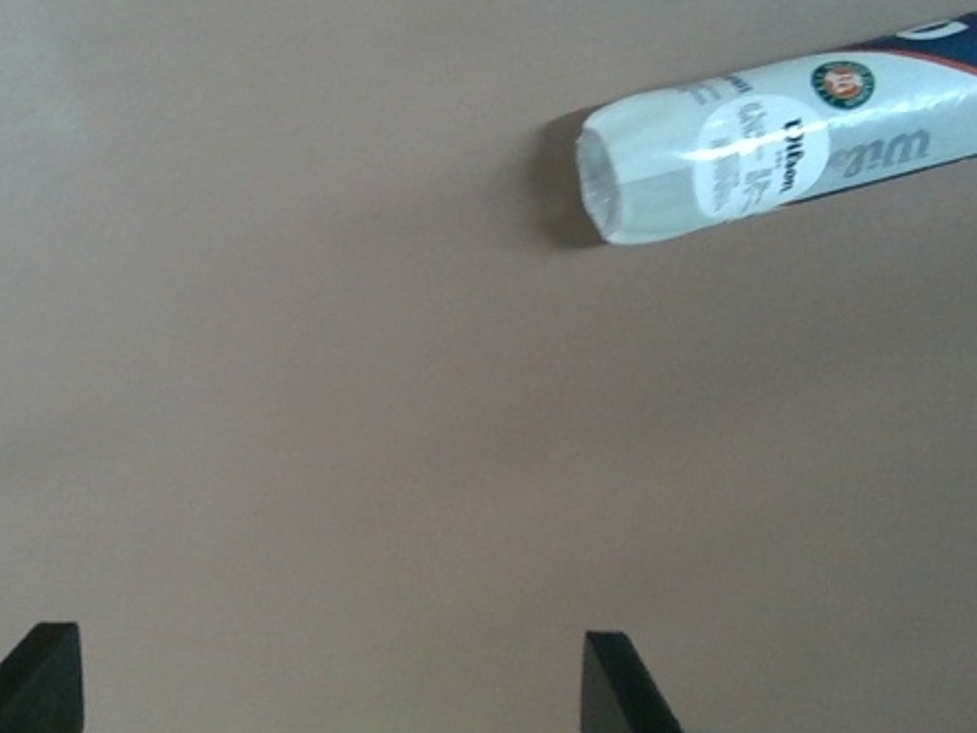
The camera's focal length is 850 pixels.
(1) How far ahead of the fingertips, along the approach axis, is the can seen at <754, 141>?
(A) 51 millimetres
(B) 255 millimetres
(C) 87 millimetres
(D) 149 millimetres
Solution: (B) 255 millimetres
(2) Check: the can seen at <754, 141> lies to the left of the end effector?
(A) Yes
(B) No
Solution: (B) No
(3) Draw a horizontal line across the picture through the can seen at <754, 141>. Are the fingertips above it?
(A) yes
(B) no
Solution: (B) no
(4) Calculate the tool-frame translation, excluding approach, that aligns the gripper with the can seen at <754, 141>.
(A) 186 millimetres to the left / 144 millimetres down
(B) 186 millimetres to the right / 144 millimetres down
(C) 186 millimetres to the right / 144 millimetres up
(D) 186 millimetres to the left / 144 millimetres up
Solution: (C) 186 millimetres to the right / 144 millimetres up
